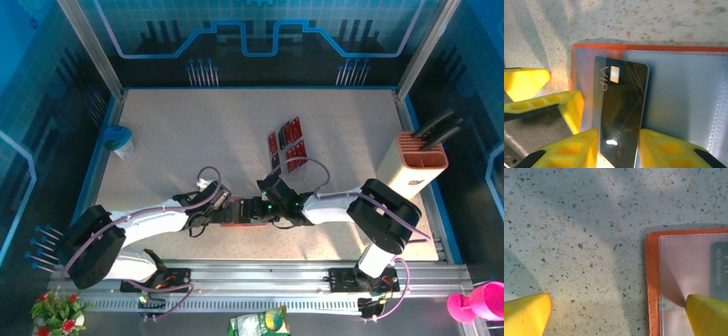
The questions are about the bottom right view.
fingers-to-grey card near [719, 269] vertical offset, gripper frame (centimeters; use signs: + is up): +1.4
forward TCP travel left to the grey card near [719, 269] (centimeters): 1.9
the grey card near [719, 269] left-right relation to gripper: right
